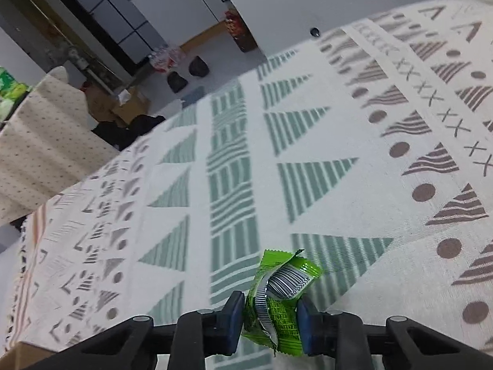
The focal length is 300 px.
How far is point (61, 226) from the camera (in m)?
0.521
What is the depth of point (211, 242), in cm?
27.4
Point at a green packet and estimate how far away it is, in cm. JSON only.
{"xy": [283, 274], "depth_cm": 14.1}
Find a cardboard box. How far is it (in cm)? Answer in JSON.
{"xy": [138, 104], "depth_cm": 170.8}
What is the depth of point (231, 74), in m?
1.498
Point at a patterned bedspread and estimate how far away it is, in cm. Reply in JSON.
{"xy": [411, 144], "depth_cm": 21.6}
